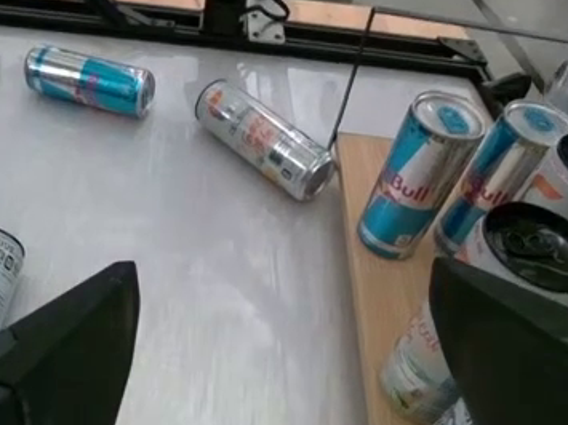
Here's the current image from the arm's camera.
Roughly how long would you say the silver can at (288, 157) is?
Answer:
0.163 m
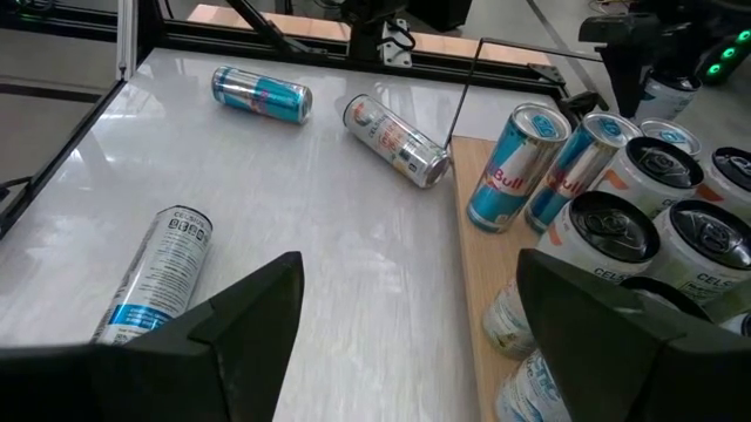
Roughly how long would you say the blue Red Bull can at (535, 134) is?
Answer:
0.135 m
